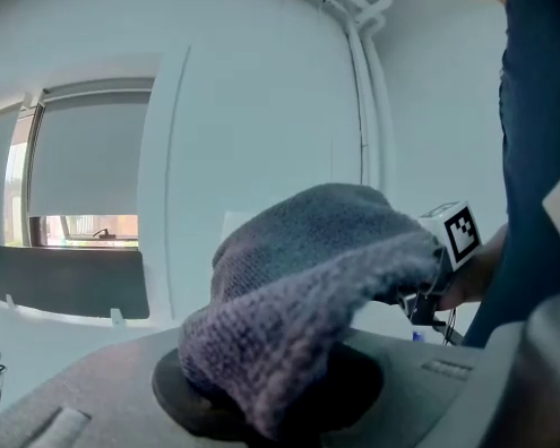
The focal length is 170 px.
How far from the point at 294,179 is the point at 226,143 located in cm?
35.1

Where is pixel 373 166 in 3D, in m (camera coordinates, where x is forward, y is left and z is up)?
(0.993, -0.594, 0.364)

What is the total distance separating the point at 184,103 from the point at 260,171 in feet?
1.39

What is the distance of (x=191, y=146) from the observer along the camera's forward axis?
579 millimetres

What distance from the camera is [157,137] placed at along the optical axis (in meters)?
0.49

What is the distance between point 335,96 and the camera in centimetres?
92.5

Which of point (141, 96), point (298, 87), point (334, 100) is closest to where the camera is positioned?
point (141, 96)

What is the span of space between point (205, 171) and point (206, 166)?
0.02 meters

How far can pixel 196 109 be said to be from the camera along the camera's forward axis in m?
0.57

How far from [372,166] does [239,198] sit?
33.43 inches

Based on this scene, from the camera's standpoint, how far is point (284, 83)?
0.75 metres

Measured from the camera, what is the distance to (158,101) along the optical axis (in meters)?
0.47

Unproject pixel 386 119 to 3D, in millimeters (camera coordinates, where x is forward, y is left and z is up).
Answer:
(1056, -788, 775)

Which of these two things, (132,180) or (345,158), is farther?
(345,158)

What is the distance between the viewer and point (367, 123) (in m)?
0.98

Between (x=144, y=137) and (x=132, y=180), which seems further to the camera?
(x=132, y=180)

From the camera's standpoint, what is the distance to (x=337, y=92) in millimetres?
933

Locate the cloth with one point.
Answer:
(302, 282)
